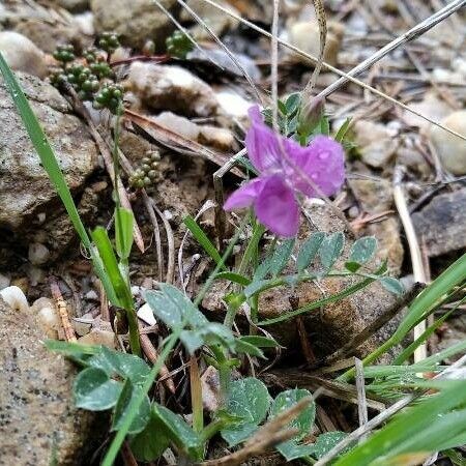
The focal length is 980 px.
which is deeper the purple flower at (286, 175) or the spot at pixel (59, 292)
Options: the spot at pixel (59, 292) | the purple flower at (286, 175)
Answer: the spot at pixel (59, 292)
What is the distance between the camera and the spot at pixel (440, 209)?
Options: 72 cm | 29 cm | 46 cm
Answer: 29 cm
Please give distance of the small stone fragment at (171, 89) from the purple flower at (286, 175).
Options: 10 cm | 6 cm
Answer: 10 cm
Give me the direct distance from the green leaf at (112, 268) to the brown twig at (373, 326).
Options: 36 cm | 6 cm | 11 cm | 19 cm
Answer: 6 cm
camera to the small stone fragment at (171, 89) distance pls
Options: 16 cm | 82 cm | 28 cm | 48 cm
Answer: 28 cm
From the spot at pixel (7, 154), how far is the rock at (328, 316)?
Options: 2 cm | 8 cm | 4 cm | 16 cm
Answer: 8 cm
Is the rock at (328, 316) further away from the camera than the green leaf at (112, 268)?
Options: Yes | No
Answer: Yes
How distant is the spot at pixel (440, 209) from the spot at pixel (59, 292)?
Options: 1 cm | 3 cm | 12 cm | 6 cm
Answer: 12 cm
